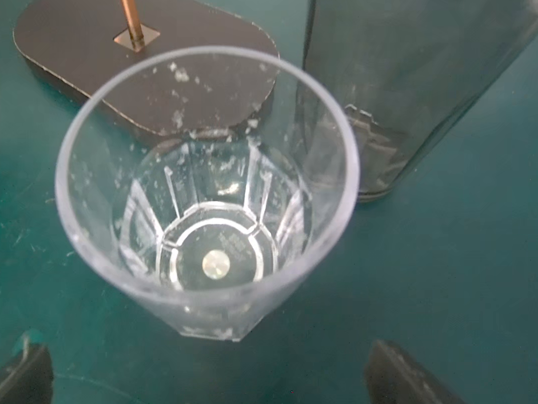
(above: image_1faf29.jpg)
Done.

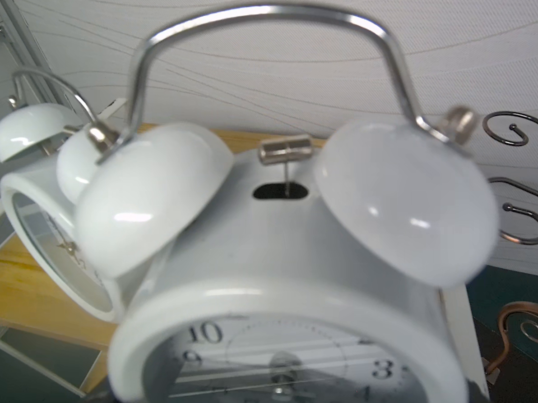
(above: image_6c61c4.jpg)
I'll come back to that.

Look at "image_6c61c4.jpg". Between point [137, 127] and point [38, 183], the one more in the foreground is point [137, 127].
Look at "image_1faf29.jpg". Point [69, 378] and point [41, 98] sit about 18 cm from each other.
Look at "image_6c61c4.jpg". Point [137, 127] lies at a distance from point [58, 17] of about 55 cm.
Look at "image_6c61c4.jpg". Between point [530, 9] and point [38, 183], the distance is 45 cm.
